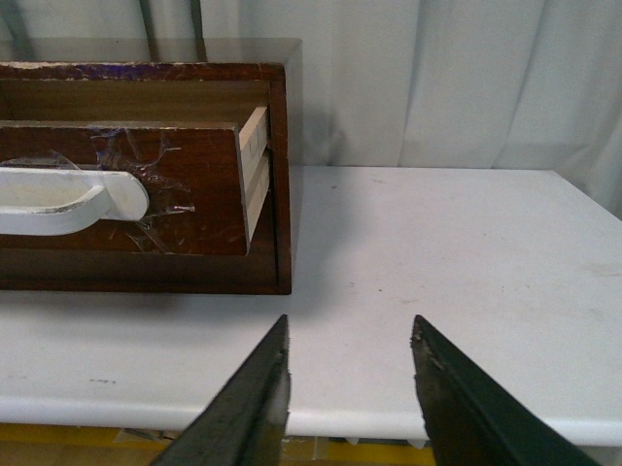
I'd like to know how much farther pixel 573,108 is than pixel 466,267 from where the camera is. About 16.1 cm further away.
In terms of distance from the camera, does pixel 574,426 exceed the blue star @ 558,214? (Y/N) I'd need a view that shows the blue star, and this one doesn't.
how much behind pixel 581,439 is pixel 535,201 About 29.9 cm further away.
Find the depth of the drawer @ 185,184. Close to 20.9 cm.
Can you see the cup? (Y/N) N
